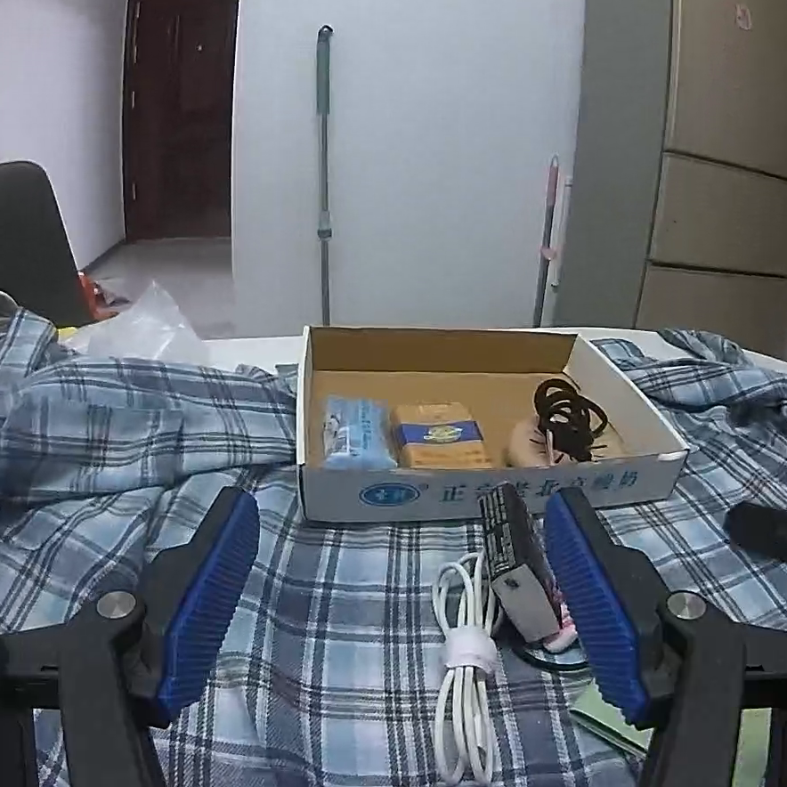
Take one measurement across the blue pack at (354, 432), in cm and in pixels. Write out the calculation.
Actual span ≈ 4.1 cm
Endpoints: (321, 431), (390, 435)
Apparent span = sqrt((390 - 321)^2 + (435 - 431)^2) = 69 px
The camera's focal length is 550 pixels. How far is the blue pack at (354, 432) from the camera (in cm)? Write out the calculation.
Depth = focal length * actual span / apparent span = 550 * 4.1 / 69 = 32.7 cm
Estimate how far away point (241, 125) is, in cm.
129.3
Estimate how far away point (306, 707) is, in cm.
18.5
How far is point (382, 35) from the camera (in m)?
1.254
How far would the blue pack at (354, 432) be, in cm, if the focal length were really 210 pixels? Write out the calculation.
Depth = focal length * actual span / apparent span = 210 * 4.1 / 69 = 12.5 cm
